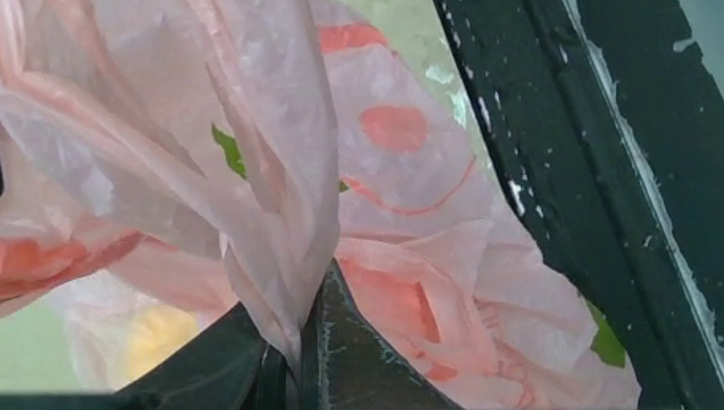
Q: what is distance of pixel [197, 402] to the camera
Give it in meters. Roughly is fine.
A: approximately 0.07 meters
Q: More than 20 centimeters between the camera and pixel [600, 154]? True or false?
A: true
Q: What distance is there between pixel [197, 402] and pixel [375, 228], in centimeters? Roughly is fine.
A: approximately 15 centimeters
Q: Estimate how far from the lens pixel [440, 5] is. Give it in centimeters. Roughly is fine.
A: approximately 36 centimeters
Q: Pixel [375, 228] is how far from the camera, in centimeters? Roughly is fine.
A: approximately 23 centimeters
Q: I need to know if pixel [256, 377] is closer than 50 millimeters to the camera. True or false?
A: false
